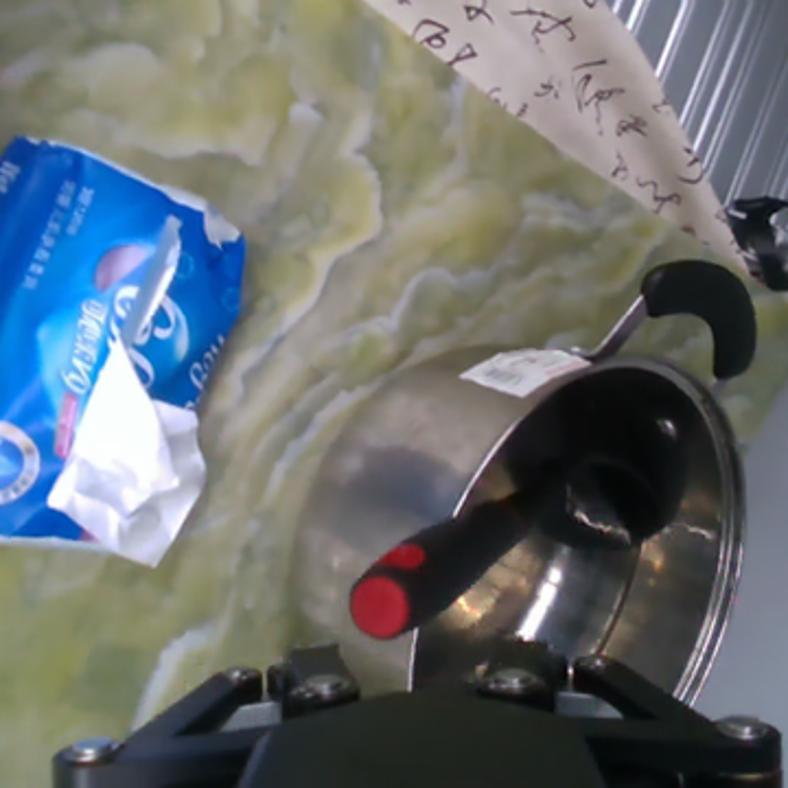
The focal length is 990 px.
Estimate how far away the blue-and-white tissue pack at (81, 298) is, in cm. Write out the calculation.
Physical span ≈ 14.1 cm
Edge pixels: (27, 541), (112, 165)
Span in the image = √((112 - 27)² + (541 - 165)²) = 385 px
Distance = focal length · physical span / span in the image = 990 · 14.1 / 385 = 36.3 cm
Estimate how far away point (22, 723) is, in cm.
42.3
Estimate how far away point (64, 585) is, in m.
0.424
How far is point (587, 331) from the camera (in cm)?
62.3
